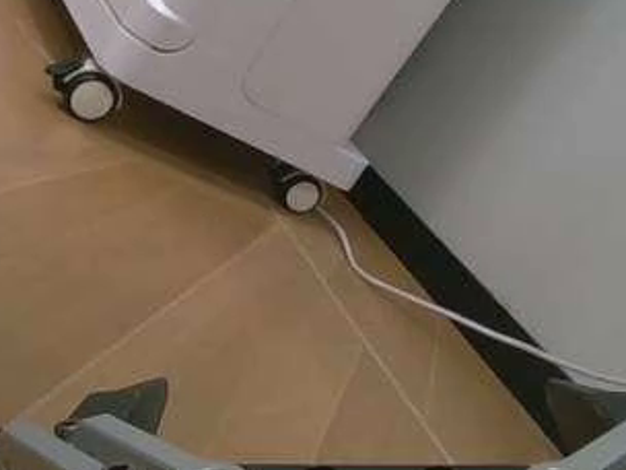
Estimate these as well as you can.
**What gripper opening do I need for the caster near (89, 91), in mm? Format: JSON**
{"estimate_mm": 48}

